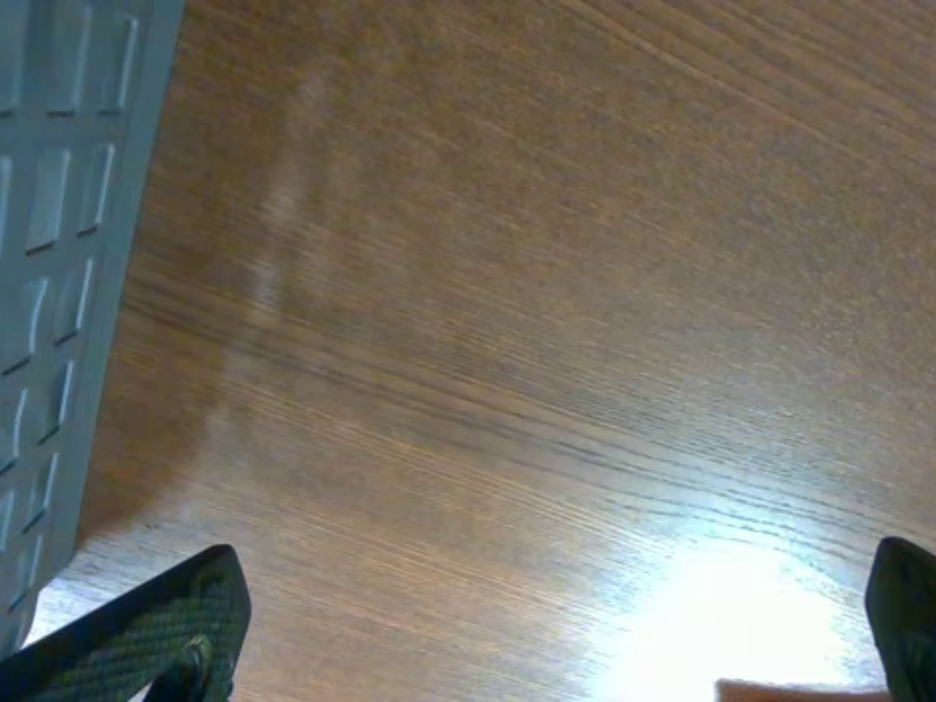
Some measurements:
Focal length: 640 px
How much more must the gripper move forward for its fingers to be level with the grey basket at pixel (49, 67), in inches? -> About 3.5 inches, forward only.
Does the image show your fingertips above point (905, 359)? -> No.
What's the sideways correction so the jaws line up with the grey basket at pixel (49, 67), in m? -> Roughly 0.118 meters to the left.
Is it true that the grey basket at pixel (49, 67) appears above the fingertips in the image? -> Yes.
